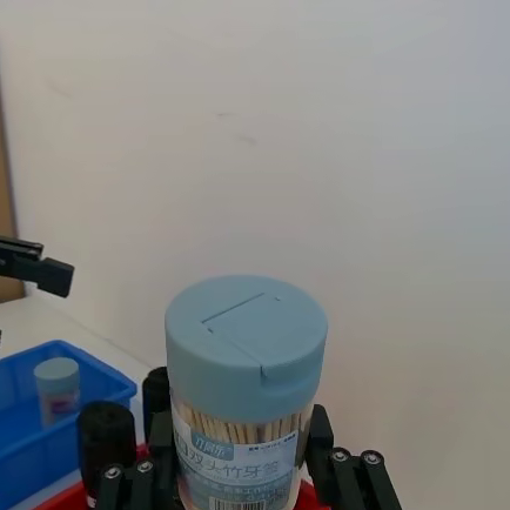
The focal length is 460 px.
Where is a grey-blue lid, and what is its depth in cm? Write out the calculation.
Pixel: (245, 335)
Edges: (167, 349), (323, 349)
Size in the image = 323 - 167 = 156 px
True size ~ 4.2 cm
Distance = focal length * true size / size in the image = 460 * 4.2 / 156 = 12.4 cm
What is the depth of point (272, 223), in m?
0.49
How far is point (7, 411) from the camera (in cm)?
59.9
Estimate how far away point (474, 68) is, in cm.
33.2
